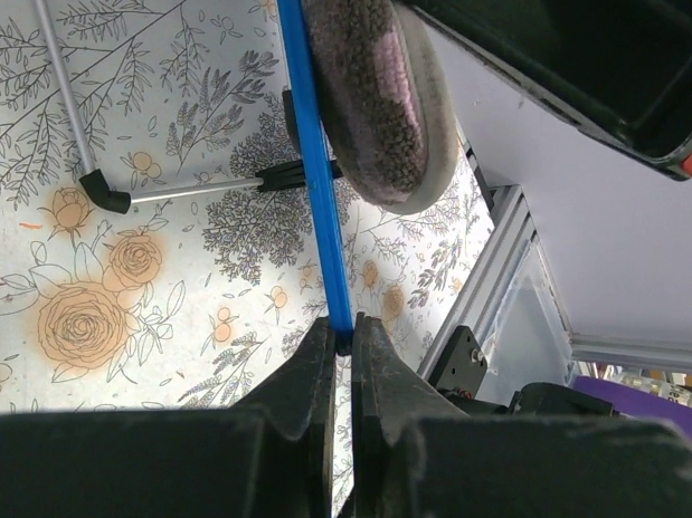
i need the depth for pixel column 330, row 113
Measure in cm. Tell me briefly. Close to 11.4 centimetres.
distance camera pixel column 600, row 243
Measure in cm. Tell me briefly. Roughly 59.9 centimetres from the viewpoint.
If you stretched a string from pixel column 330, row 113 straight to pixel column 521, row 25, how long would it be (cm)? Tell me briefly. Around 4.6 centimetres.
